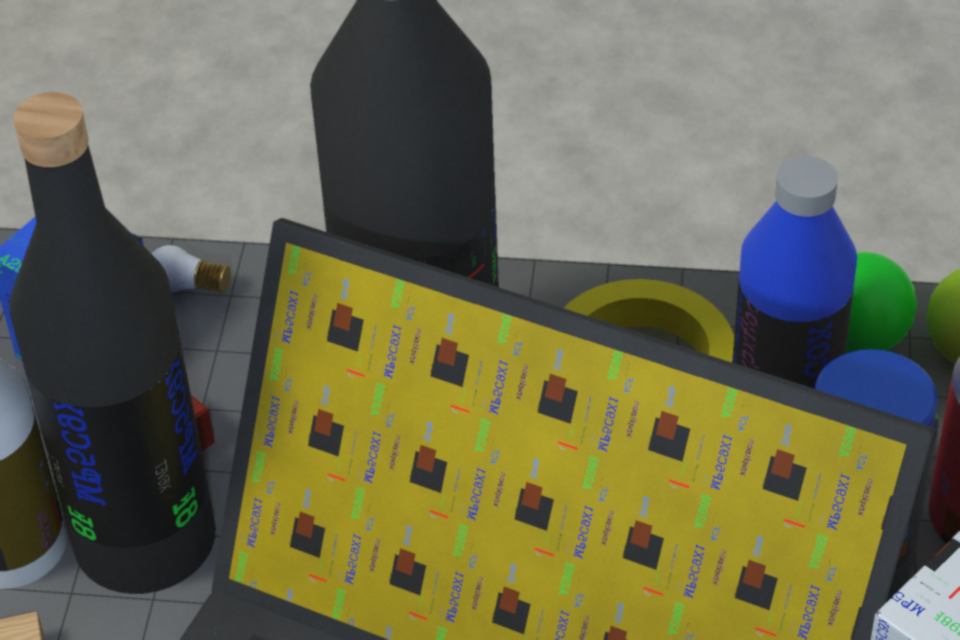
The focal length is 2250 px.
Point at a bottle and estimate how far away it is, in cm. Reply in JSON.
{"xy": [106, 370], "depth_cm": 104.5}
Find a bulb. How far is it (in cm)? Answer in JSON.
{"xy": [192, 271], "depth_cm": 130.1}
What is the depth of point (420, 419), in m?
1.085
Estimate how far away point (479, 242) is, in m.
1.132
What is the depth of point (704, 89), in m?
2.751
